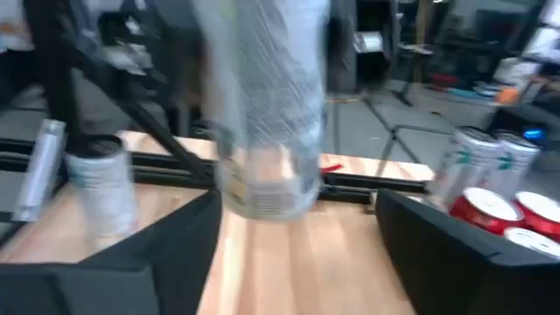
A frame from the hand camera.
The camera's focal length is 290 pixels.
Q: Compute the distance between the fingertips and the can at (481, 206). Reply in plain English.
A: About 11.4 in from the can at (481, 206).
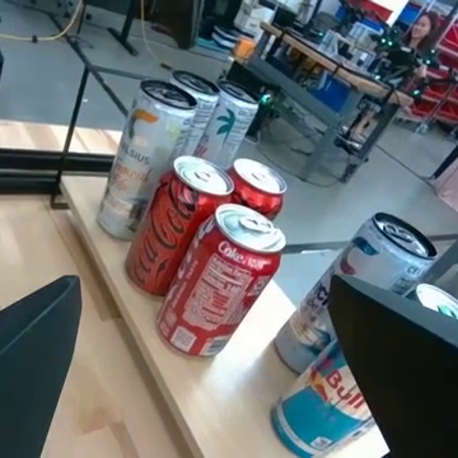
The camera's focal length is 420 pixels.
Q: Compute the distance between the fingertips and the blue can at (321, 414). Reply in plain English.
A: About 9.1 in from the blue can at (321, 414).
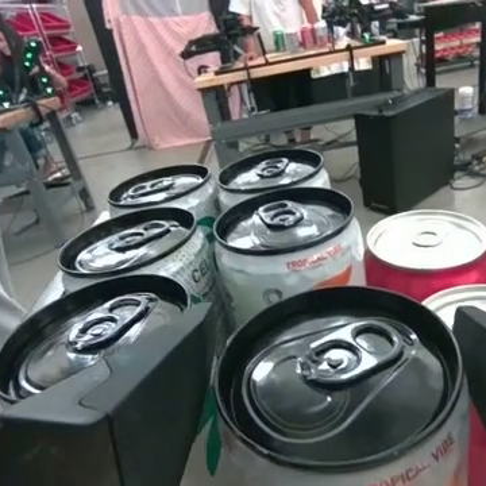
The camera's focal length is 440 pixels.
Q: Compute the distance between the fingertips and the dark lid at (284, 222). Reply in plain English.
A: About 2.5 in from the dark lid at (284, 222).
